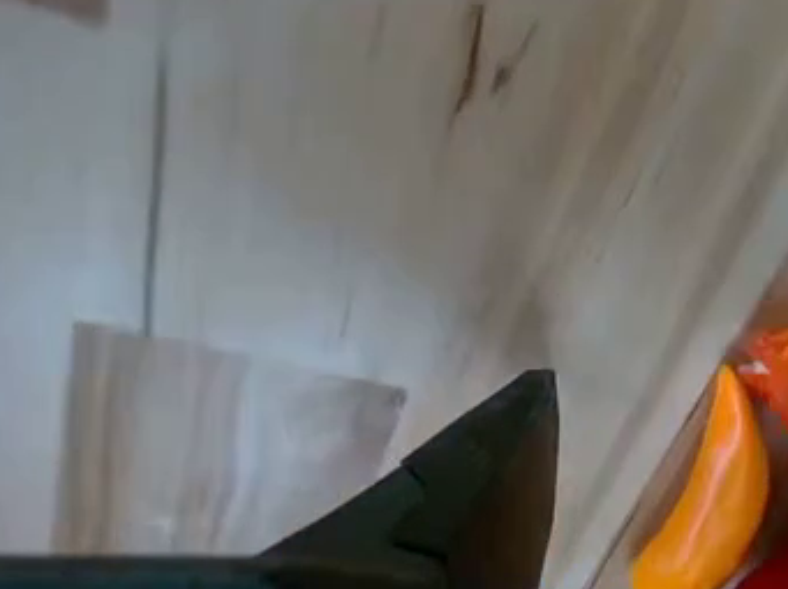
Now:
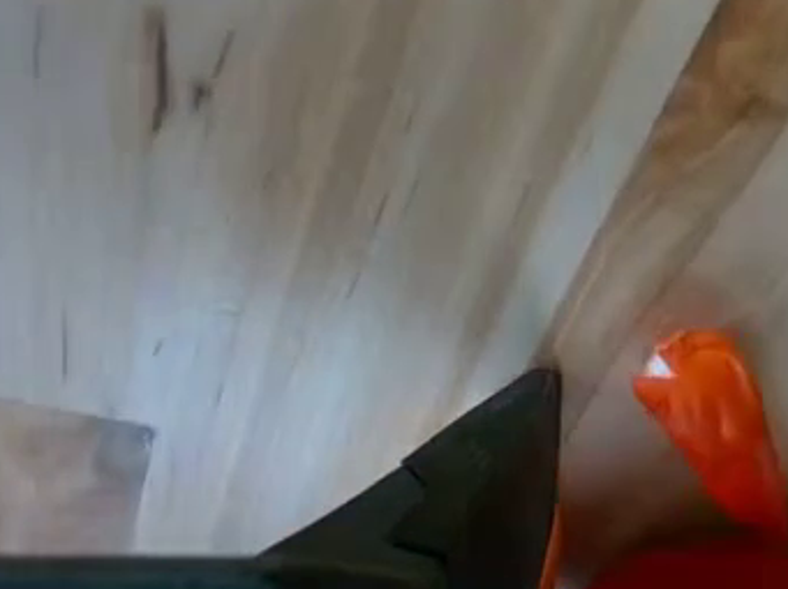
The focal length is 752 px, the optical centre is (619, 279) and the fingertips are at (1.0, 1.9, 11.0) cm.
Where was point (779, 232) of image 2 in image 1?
out of view
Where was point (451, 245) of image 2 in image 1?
[689, 218]
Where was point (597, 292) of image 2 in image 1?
out of view
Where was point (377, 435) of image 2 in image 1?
[597, 403]
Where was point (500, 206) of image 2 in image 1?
[737, 178]
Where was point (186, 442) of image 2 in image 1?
[429, 407]
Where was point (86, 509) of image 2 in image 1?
[338, 467]
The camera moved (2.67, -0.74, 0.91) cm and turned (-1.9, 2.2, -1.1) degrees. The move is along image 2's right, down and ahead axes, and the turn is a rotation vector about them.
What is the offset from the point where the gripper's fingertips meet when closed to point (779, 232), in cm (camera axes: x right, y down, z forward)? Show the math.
In image 1: out of view, so can't triangulate
Depth by eye ~ 10.2 cm
Right of the camera = (x - centre x) * depth / focal length = (779 - 619) * 10.2 / 752 = 2.2 cm
Down from the camera = (y - centre y) * depth / focal length = (232 - 279) * 10.2 / 752 = -0.6 cm
From the fingertips = (right, down, depth) - fingertips = (2.2, -0.6, 10.2) - (1.0, 1.9, 11.0) = (1.2, -2.5, -0.8) cm
Between the fingers? no
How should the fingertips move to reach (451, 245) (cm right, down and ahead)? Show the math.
In image 1: (689, 218)
Lens distortion: small
With the camera's turn undone = (689, 218) rotated by (1.9, -2.2, 1.1) degrees = (662, 194)
Disparity in x = 662 - 451 = 211 px
Pixels from centre = 662 - 619 = 43 px
Depth = (focal length * move right - pixels from centre * move ahead) / disparity = (752 * 2.67 - 43 * 0.91) / 211 = (2007.84 - 39.13) / 211 = 1968.71 / 211 = 9.3 cm
Right of the camera = (x - centre x) * depth / focal length = (451 - 619) * 9.3 / 752 = -2.1 cm
Down from the camera = (y - centre y) * depth / focal length = (245 - 279) * 9.3 / 752 = -0.4 cm
From the fingertips = (right, down, depth) - fingertips = (-2.1, -0.4, 9.3) - (1.0, 1.9, 11.0) = (-3.1, -2.3, -1.7) cm
Between the fingers? no
